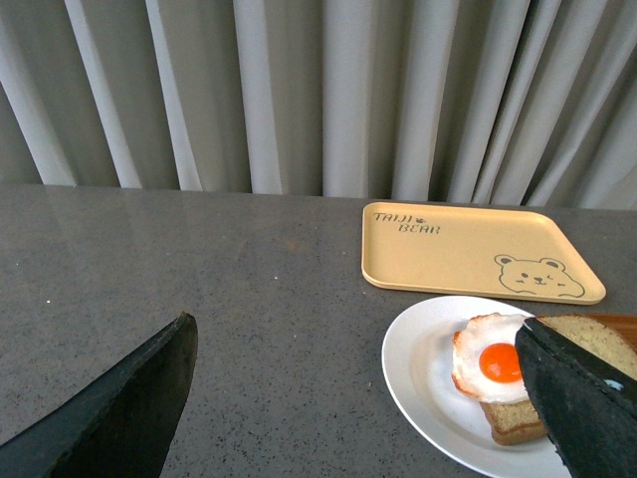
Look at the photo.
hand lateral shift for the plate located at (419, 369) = 8.9 cm right
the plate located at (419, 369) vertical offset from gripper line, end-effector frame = 22.6 cm down
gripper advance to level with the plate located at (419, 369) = 19.3 cm
